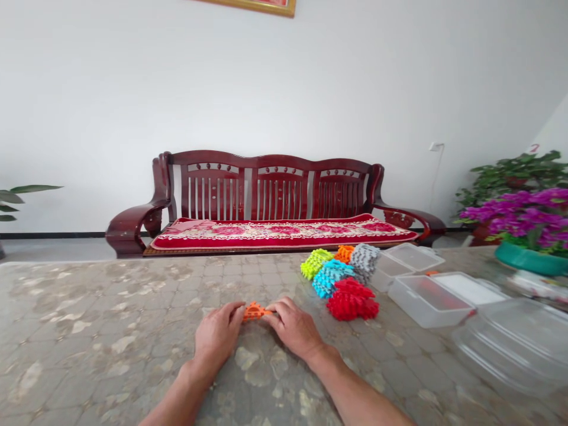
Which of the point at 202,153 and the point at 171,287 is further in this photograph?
the point at 202,153

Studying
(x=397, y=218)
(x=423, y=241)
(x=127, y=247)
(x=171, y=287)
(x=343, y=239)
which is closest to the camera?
(x=171, y=287)

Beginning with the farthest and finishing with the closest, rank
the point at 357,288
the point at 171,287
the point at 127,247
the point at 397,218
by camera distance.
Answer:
the point at 397,218 > the point at 127,247 > the point at 171,287 > the point at 357,288

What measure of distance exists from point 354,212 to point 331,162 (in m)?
0.585

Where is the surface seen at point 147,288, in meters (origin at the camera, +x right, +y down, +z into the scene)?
(-0.358, 0.265, 0.460)

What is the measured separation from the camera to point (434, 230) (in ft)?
4.094

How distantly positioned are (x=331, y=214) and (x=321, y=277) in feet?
3.857

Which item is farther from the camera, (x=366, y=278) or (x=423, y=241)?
(x=423, y=241)

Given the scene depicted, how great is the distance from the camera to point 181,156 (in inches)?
47.27

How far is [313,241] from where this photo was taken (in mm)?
1066

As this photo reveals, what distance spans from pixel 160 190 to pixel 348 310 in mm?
1335

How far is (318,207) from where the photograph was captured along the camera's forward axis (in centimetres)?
156.2

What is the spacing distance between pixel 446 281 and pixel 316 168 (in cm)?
120.8

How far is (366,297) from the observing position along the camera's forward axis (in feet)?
1.388

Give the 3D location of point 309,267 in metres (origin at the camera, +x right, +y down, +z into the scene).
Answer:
(0.073, 0.218, 0.571)

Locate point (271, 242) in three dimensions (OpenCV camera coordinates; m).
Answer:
(-0.073, 0.212, 1.015)

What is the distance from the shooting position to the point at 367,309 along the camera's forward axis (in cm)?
45.0

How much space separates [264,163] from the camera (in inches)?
53.78

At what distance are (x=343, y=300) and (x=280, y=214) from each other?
1.088m

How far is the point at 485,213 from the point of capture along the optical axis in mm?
766

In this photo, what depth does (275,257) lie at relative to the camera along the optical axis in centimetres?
67.5

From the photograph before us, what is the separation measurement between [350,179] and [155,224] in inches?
59.21

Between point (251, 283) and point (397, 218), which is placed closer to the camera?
point (251, 283)
